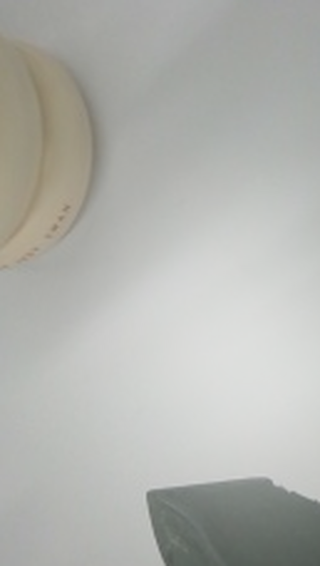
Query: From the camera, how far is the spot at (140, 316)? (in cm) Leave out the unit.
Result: 23
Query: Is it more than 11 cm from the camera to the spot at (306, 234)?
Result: Yes
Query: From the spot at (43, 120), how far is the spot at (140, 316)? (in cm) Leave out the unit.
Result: 9
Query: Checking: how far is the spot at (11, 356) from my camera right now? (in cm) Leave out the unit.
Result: 27
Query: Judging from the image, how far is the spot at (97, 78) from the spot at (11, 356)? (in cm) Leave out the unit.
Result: 14
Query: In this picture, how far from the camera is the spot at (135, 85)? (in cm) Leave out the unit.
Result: 22
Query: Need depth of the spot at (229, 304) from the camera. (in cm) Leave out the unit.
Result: 21
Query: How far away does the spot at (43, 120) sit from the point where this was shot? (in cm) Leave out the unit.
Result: 21
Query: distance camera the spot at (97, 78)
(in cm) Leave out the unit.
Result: 23
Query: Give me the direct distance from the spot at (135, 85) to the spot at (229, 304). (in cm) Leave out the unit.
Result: 10
